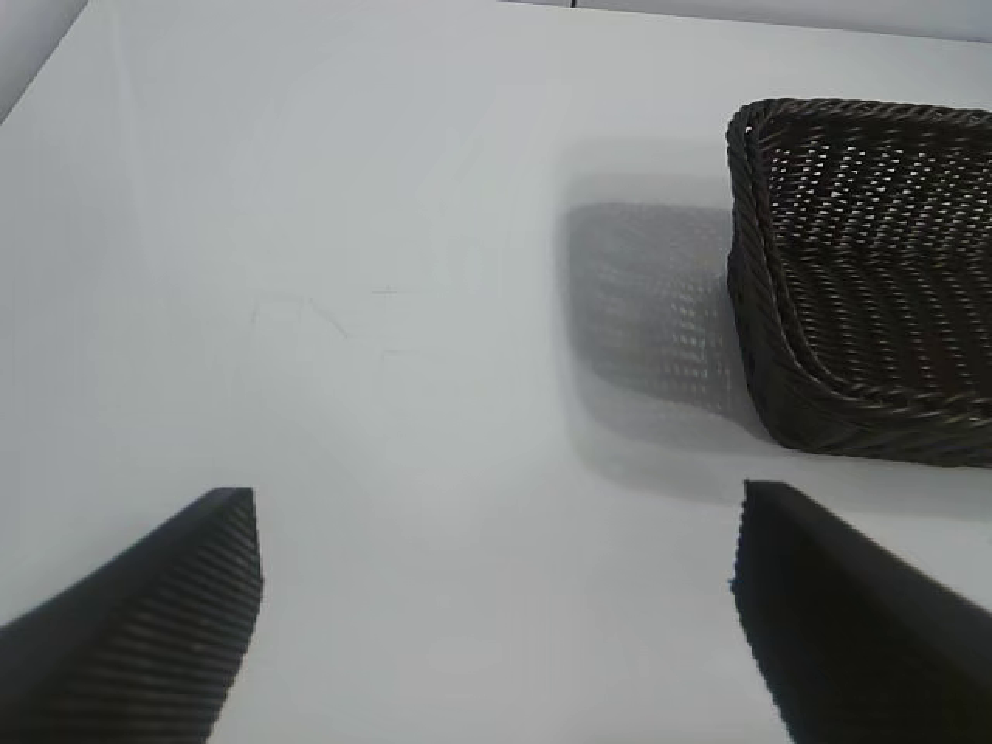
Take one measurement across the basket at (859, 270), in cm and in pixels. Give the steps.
True span ≈ 18.7 cm
Edges: (859, 101), (859, 454)
Span in pixels = 454 - 101 = 353 px
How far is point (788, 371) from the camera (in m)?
0.341
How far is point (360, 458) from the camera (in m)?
0.392
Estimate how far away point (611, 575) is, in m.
0.365
